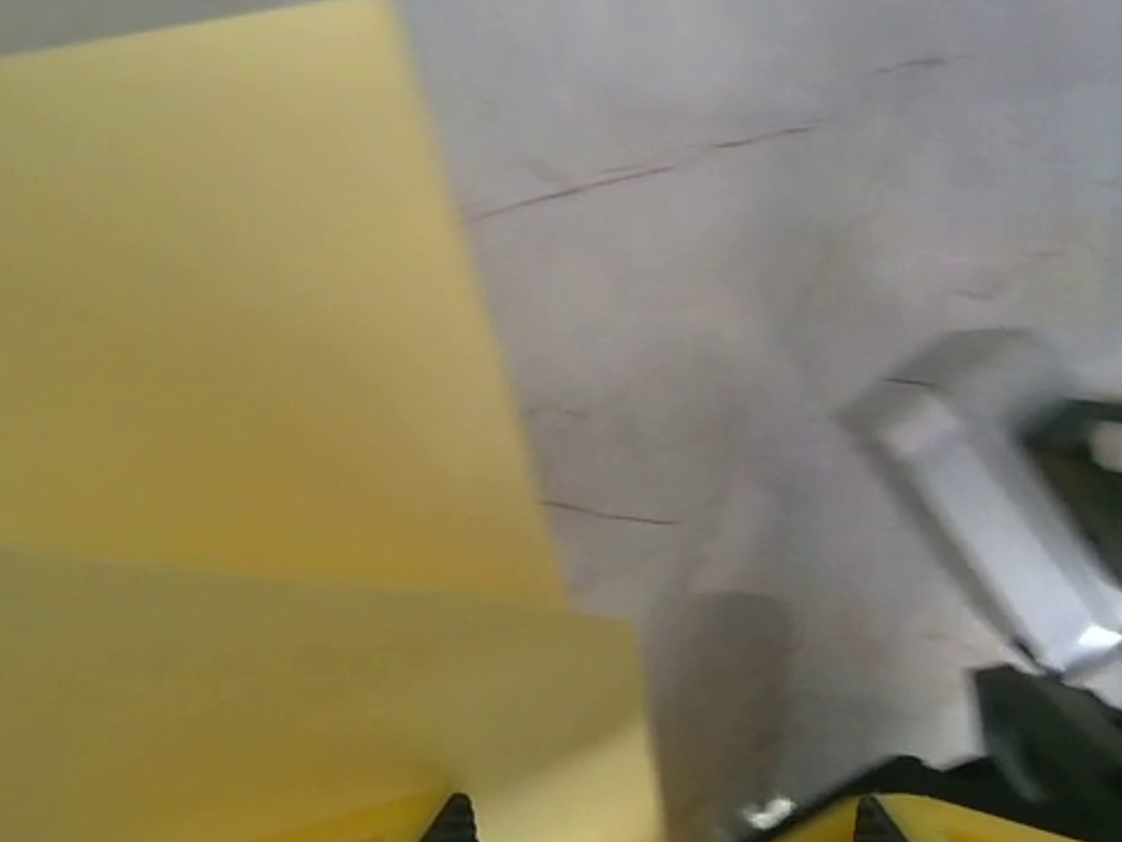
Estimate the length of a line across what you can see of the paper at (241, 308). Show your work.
True size ≈ 5.4 cm
Opposite edges: (241, 19), (241, 569)
Size in pixels = 569 - 19 = 550 px
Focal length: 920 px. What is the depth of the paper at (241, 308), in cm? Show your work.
Depth = focal length * true size / size in pixels = 920 * 5.4 / 550 = 9.0 cm
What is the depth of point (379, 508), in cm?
10.5
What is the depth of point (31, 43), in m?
0.076
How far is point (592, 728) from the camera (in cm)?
13.4
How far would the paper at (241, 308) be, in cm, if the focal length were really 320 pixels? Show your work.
Depth = focal length * true size / size in pixels = 320 * 5.4 / 550 = 3.1 cm
